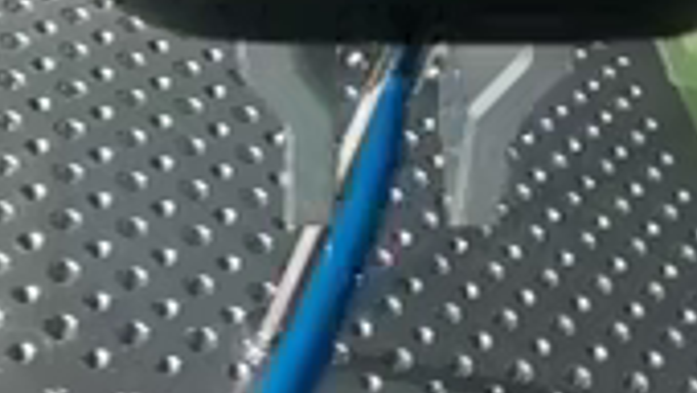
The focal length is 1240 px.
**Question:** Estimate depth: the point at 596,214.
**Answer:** about 0.451 m

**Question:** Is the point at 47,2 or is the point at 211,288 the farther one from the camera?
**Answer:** the point at 47,2

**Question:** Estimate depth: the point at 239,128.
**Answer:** about 0.422 m

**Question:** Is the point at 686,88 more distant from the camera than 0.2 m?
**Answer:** yes

